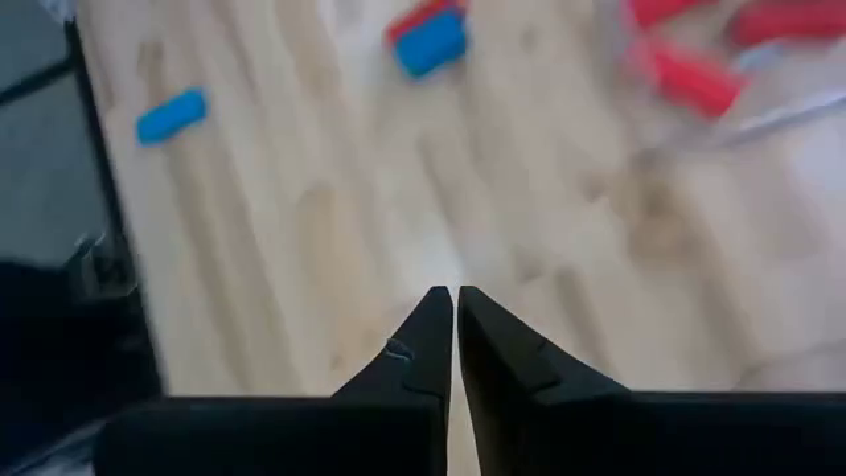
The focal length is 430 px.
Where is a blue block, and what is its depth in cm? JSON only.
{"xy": [180, 111], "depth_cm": 43.2}
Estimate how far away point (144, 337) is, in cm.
43.7
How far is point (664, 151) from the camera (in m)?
0.344
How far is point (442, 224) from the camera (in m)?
0.379
